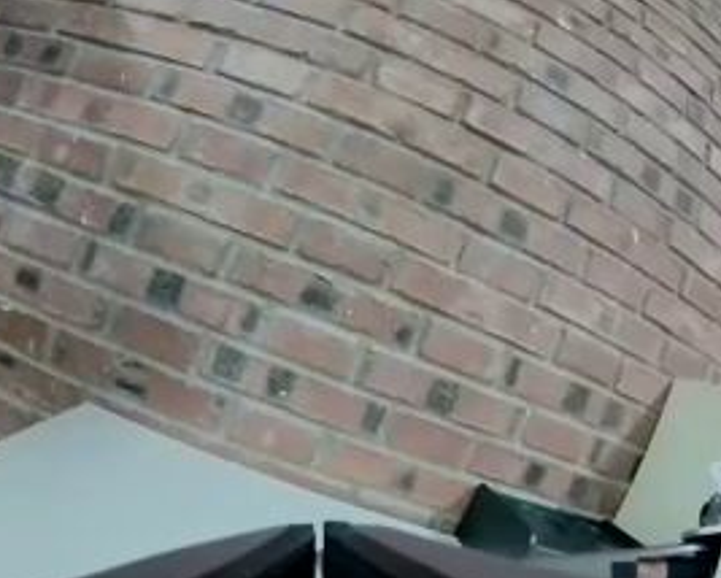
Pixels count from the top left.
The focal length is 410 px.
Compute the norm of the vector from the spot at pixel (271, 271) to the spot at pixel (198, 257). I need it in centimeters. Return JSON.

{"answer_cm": 8.8}

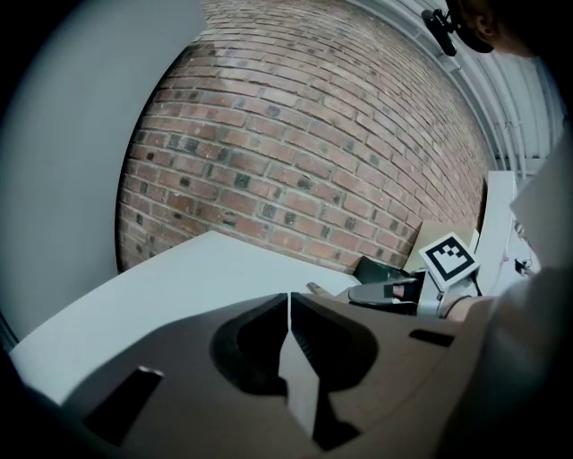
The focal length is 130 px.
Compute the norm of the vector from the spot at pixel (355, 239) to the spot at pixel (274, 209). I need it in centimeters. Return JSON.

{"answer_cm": 29.3}

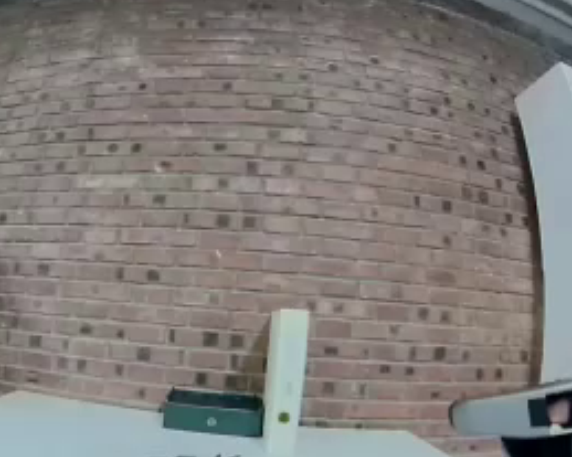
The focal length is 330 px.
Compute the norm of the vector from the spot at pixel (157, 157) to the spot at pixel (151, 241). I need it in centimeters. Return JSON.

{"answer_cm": 27.9}

